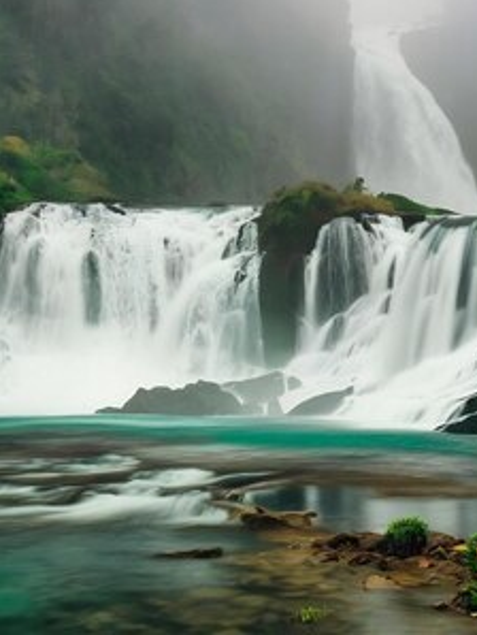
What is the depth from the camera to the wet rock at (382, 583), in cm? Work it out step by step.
Edge pixels: (363, 585), (401, 586)
Physical size parallel to the image plane ≈ 32.0 cm
Size in pixels = √((401 − 363)² + (586 − 585)²) = 38 px
Focal length ≈ 920 px
Depth = focal length × physical size / size in pixels = 920 × 32.0 / 38 = 774.7 cm
